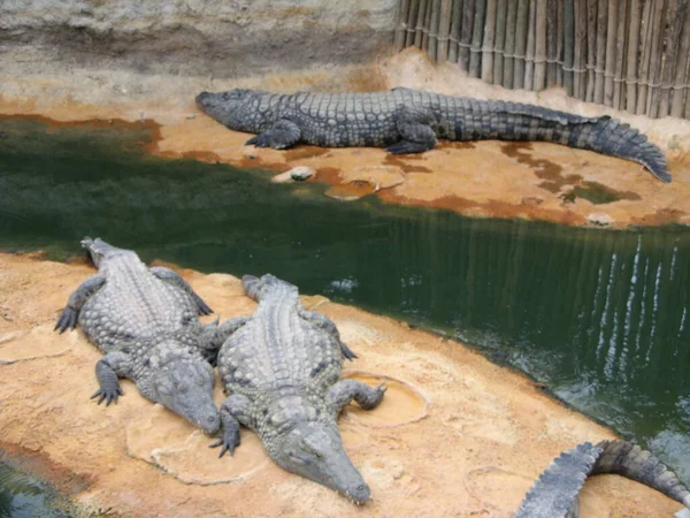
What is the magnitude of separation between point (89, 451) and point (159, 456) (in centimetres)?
42

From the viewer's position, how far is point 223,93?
1014cm

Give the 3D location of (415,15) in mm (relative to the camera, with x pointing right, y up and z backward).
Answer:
(919, 3161, -10516)

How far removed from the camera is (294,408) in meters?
4.43

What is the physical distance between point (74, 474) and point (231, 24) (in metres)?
7.28

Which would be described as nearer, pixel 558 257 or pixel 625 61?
pixel 558 257

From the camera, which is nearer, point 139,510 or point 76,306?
point 139,510

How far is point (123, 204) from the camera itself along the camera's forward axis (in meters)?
8.11

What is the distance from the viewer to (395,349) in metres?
5.57

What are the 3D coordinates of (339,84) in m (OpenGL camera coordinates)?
(-0.07, 2.31, -10.75)

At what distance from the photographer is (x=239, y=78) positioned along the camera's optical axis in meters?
10.7

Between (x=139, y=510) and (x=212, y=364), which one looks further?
(x=212, y=364)

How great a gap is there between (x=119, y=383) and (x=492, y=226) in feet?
12.8

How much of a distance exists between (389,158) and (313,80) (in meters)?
2.25

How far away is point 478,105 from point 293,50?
269cm

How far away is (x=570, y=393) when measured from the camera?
17.5ft

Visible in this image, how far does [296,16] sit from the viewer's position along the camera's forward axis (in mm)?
10438

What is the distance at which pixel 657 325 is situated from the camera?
6.16 metres

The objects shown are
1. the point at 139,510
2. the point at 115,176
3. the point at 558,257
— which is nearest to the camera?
the point at 139,510

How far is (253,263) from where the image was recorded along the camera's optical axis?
23.1 feet

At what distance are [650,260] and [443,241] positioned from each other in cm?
181

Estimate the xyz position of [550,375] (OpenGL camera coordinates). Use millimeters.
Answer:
(1394, -793, -5496)

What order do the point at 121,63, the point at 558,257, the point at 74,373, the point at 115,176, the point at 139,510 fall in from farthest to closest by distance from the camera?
the point at 121,63 > the point at 115,176 > the point at 558,257 > the point at 74,373 > the point at 139,510
